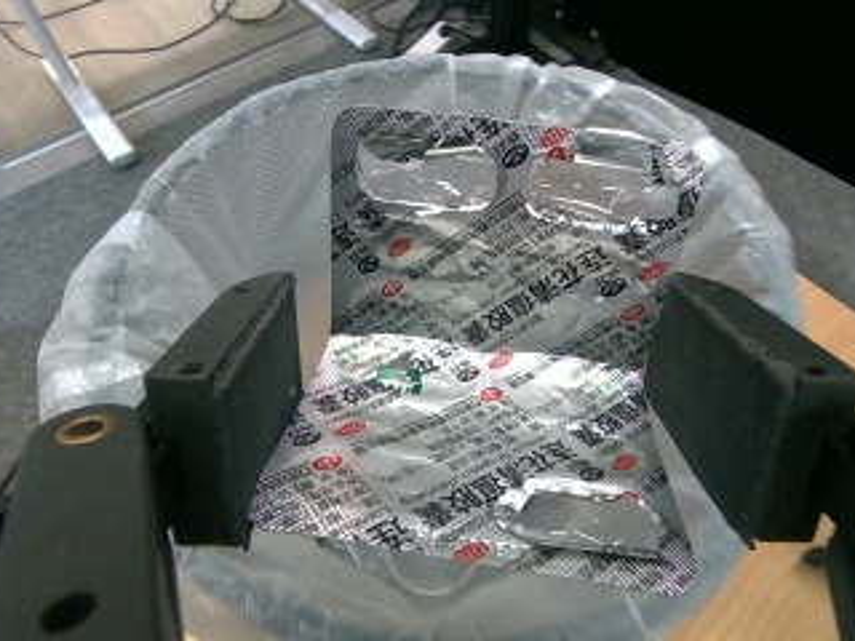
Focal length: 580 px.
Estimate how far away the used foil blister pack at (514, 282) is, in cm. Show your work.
Actual span ≈ 7.9 cm
Opposite edges: (469, 563), (539, 128)
Span in the image = √((539 - 469)² + (563 - 128)²) = 441 px
Depth = focal length × actual span / span in the image = 580 × 7.9 / 441 = 10.4 cm
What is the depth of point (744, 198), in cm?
20.7
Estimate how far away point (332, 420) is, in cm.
10.5
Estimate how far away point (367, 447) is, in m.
0.099
